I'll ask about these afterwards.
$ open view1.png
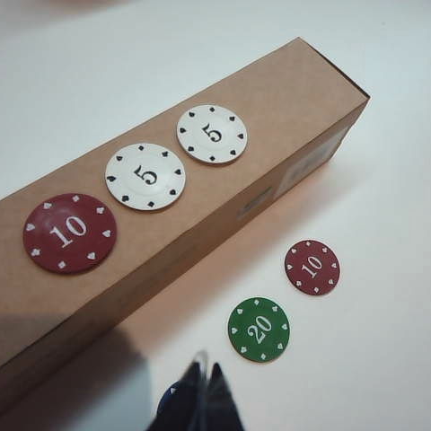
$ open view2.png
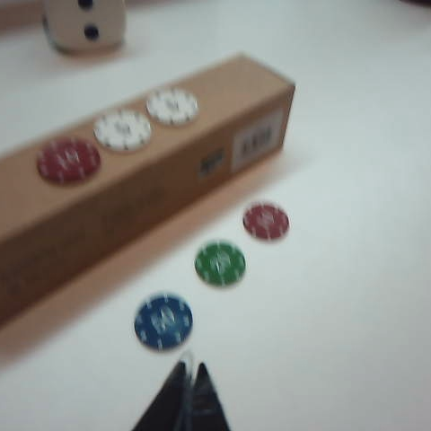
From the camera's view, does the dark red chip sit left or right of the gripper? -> Left.
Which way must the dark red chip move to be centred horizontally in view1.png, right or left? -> Right.
